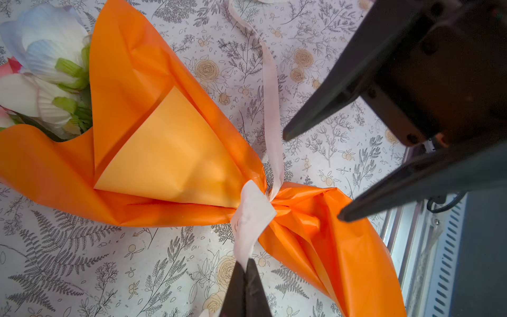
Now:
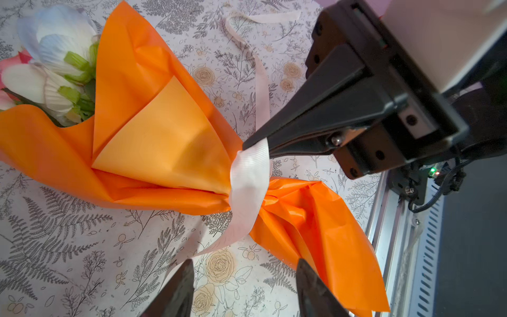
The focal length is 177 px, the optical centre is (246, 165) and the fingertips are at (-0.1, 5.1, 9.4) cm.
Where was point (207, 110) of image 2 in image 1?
[211, 115]
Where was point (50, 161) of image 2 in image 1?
[50, 185]
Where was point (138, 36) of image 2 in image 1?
[133, 35]
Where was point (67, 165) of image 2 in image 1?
[68, 188]
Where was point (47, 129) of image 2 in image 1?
[46, 149]
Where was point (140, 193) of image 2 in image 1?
[146, 212]
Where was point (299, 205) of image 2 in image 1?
[312, 212]
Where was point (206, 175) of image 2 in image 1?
[213, 188]
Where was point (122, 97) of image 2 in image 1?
[120, 107]
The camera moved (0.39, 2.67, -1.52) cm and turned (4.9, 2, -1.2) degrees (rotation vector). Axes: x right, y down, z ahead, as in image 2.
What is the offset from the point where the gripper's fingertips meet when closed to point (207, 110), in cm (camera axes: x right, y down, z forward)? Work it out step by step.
Match in image 1: (211, 115)
Lens distortion: small
Without the rotation = (211, 115) rotated by (-4.9, -2, 1.2) degrees = (206, 130)
Disparity in y = 130 − 110 = 20 px
Pixels from centre = 130 − 165 = -35 px
Depth = (focal length × move down − pixels from centre × move ahead) / disparity = (177 × 2.67 − (-35) × (-1.52)) / 20 = (472.59 − 53.2) / 20 = 419.39 / 20 = 21.0 cm
Right of the camera ≈ -4.6 cm
Down from the camera ≈ -6.2 cm
Offset = (right, down, depth) − fingertips = (-4.6, -6.2, 21.0) − (-0.1, 5.1, 9.4) = (-4.5, -11.3, 11.6) cm
If I closed now, would that point be between the fingertips? no
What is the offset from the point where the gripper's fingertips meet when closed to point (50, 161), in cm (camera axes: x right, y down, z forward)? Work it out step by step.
Match in image 1: (50, 185)
Lens distortion: small
Without the rotation = (50, 185) rotated by (-4.9, -2, 1.2) degrees = (32, 197)
Disparity in y = 197 − 161 = 36 px
Pixels from centre = 197 − 165 = 32 px
Depth = (focal length × move down − pixels from centre × move ahead) / disparity = (177 × 2.67 − 32 × (-1.52)) / 36 = (472.59 − (-48.64)) / 36 = 521.23 / 36 = 14.5 cm
Right of the camera = (x − centre x) × depth / focal length = (50 − 246) × 14.5 / 177 = -16.1 cm
Down from the camera = (y − centre y) × depth / focal length = (161 − 165) × 14.5 / 177 = -0.3 cm
Offset = (right, down, depth) − fingertips = (-16.1, -0.3, 14.5) − (-0.1, 5.1, 9.4) = (-16.0, -5.4, 5.1) cm
If I closed now, would that point be between the fingertips? no
